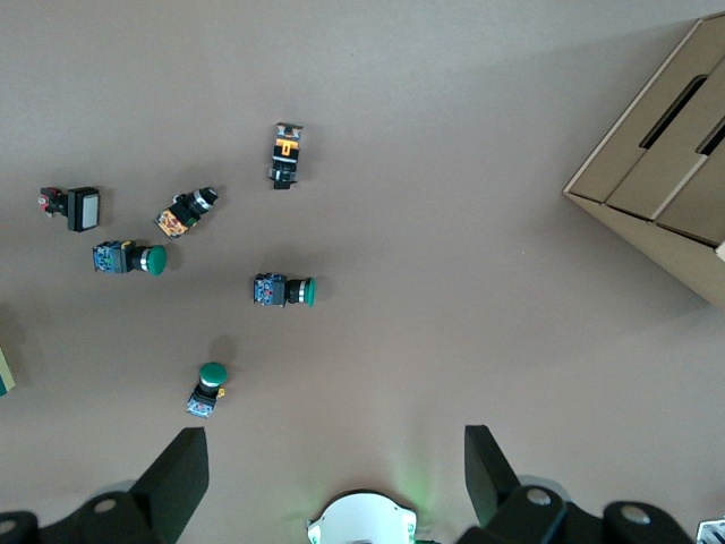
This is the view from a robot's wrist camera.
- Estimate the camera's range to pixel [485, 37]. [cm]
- 50.1 cm
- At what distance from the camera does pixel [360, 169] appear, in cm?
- 54.6 cm
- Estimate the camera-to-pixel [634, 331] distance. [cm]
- 65.4 cm
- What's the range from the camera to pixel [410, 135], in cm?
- 53.5 cm
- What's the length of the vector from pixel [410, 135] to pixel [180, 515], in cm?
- 48.5 cm
